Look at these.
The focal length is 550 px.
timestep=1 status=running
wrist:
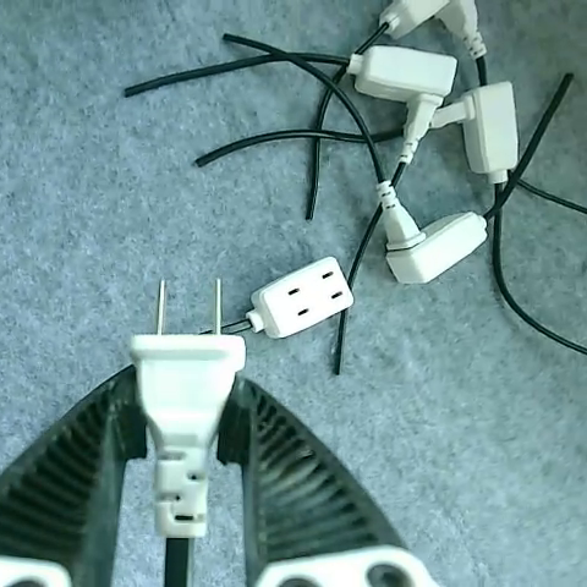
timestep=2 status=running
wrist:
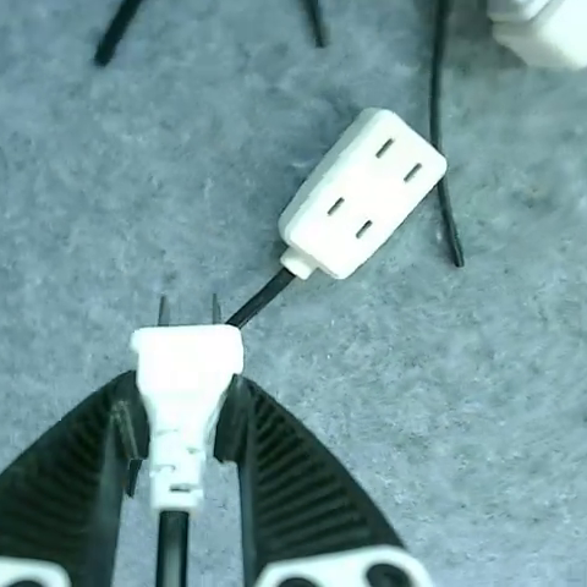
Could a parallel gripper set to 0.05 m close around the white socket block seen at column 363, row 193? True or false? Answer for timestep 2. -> true
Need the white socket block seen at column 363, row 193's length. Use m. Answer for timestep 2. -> around 0.055 m
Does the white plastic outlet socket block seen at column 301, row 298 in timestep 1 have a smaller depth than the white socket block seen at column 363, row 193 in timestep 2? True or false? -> false
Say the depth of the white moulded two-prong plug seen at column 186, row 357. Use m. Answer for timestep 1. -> around 0.121 m
